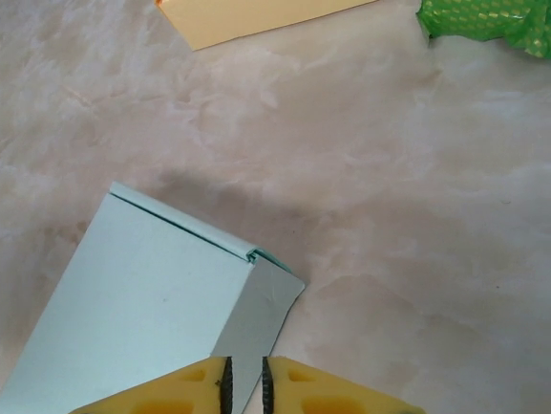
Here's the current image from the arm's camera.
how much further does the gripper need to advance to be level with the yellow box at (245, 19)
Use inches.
8.0
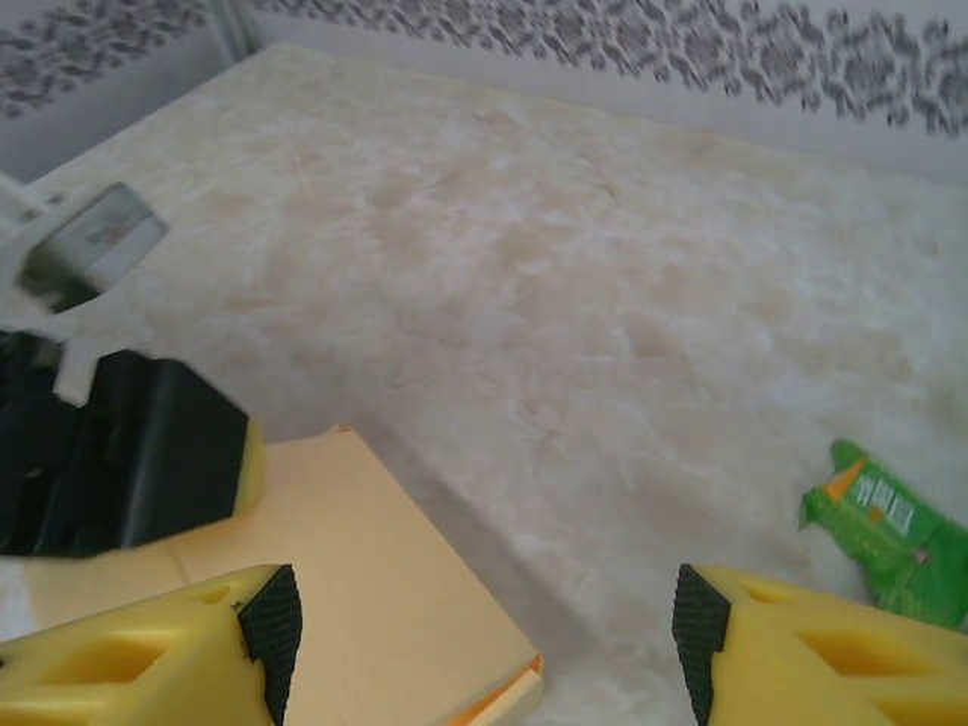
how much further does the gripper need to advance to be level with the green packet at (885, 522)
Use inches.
5.4
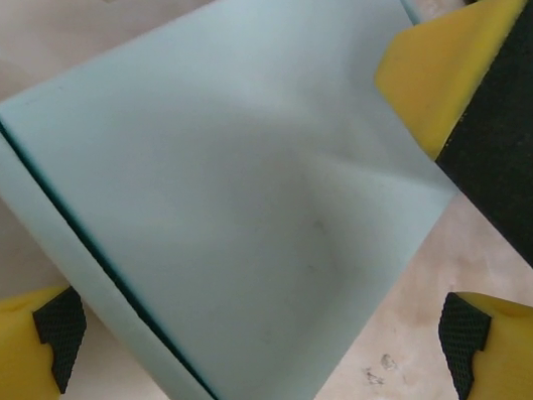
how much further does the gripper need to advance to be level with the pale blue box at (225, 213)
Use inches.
0.5
